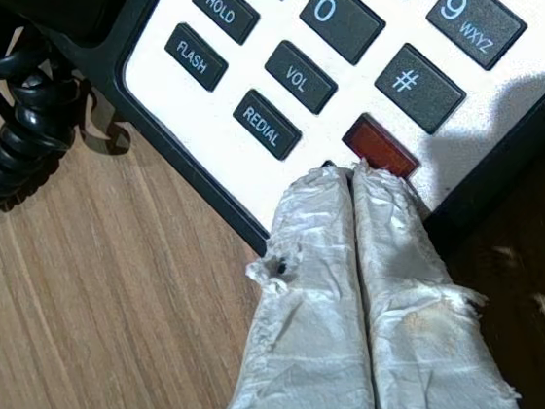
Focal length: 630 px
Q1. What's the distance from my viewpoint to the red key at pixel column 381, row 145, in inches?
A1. around 4.9 inches

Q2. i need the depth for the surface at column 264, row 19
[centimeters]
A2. around 13.2 centimeters

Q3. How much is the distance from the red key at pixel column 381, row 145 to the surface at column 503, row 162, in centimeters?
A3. around 2.4 centimeters

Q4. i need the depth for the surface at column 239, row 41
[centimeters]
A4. around 13.5 centimeters

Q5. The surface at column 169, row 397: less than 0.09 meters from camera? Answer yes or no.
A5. no

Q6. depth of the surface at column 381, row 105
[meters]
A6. around 0.123 meters

